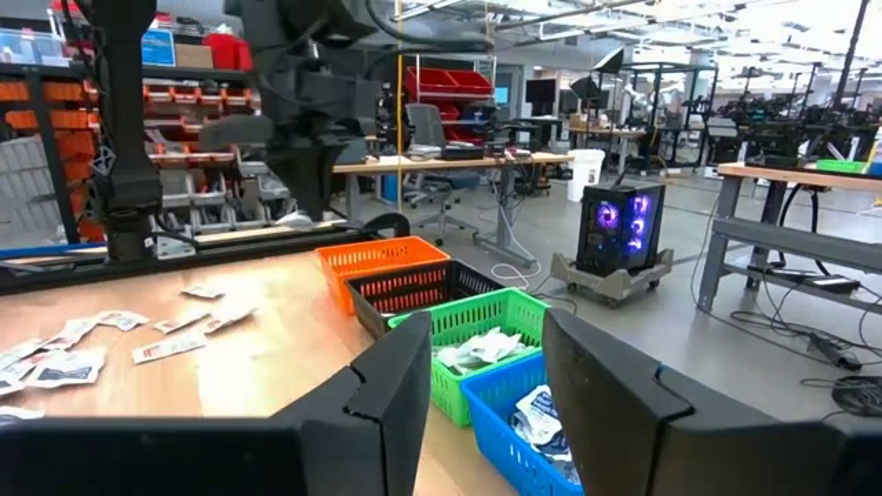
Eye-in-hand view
Straight-line distance, gripper fingertips to the blue bin at x=494, y=390 (mm)?
Around 237 mm.
